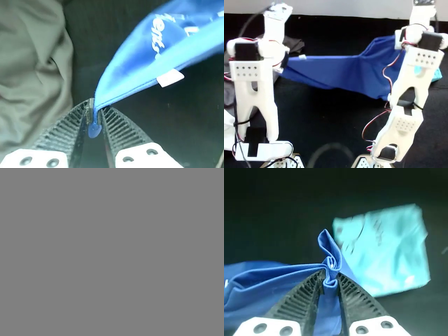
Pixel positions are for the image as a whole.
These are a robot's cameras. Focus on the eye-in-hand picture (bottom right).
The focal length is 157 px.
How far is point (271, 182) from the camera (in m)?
0.33
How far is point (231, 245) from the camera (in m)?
0.29
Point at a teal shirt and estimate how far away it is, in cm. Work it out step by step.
Pixel: (385, 252)
Edge pixels: (376, 210), (392, 293)
Size in pixels = √((392 - 376)² + (293 - 210)²) = 85 px
True size ≈ 17.2 cm
Depth = focal length · true size / size in pixels = 157 · 17.2 / 85 = 31.8 cm
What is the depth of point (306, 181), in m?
0.34
